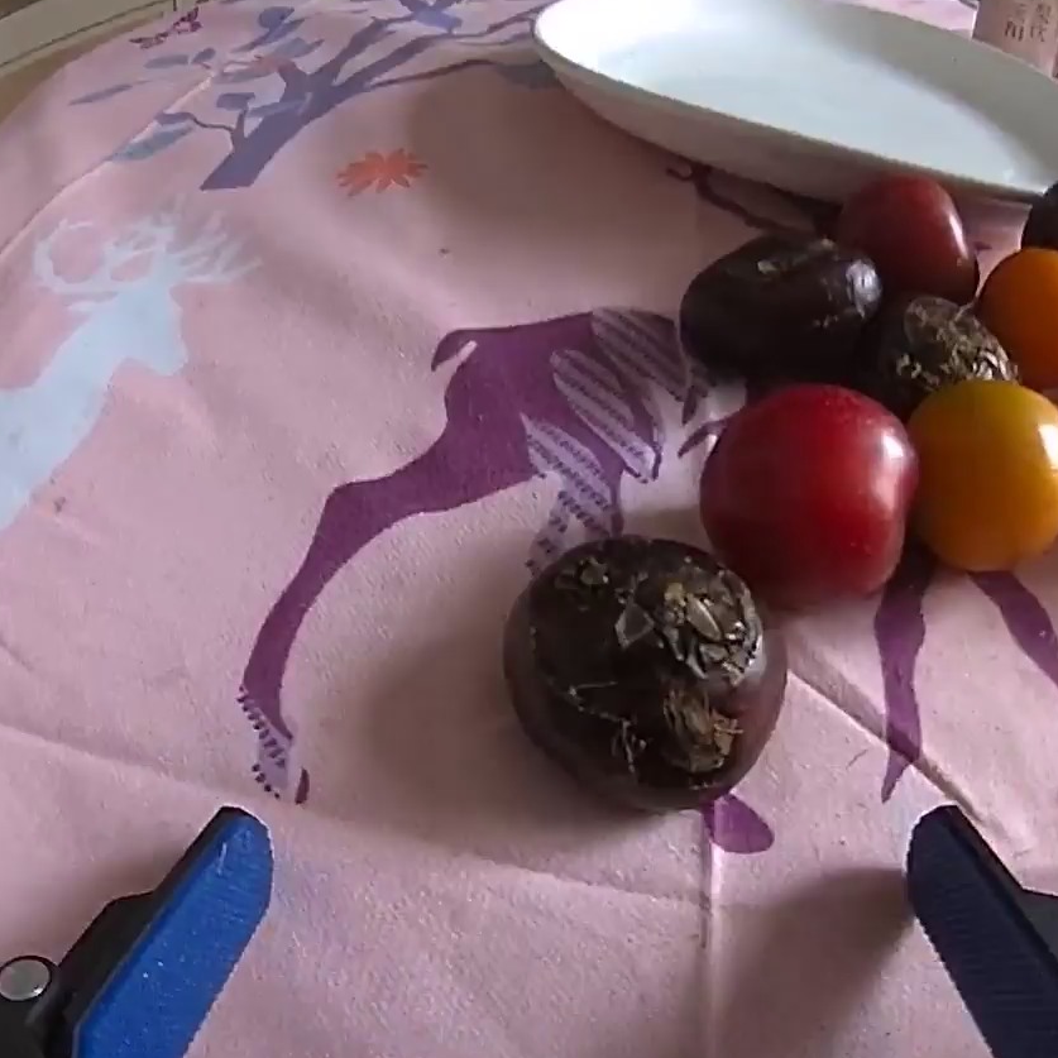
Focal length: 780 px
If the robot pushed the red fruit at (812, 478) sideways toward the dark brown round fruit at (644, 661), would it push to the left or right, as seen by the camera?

left

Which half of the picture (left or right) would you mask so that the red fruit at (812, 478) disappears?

right

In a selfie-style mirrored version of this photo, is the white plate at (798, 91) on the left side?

yes

